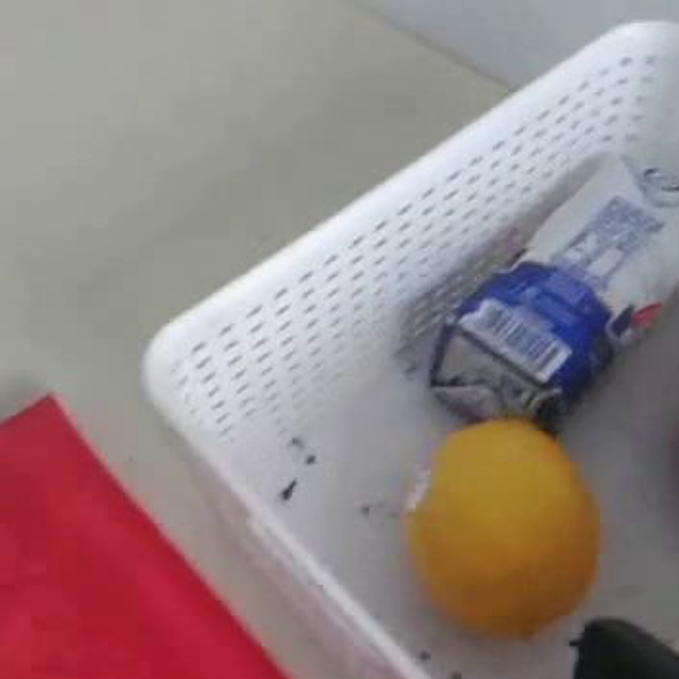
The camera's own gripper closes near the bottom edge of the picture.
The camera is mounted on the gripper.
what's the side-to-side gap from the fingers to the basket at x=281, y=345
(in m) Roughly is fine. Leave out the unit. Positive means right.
0.01
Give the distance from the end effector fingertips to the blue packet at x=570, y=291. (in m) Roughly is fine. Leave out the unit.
0.21
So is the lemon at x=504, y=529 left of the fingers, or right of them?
right
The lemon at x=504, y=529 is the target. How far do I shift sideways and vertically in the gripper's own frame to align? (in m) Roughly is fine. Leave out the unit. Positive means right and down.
(0.07, 0.05)
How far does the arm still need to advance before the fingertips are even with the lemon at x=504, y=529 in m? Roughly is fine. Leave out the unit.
0.13
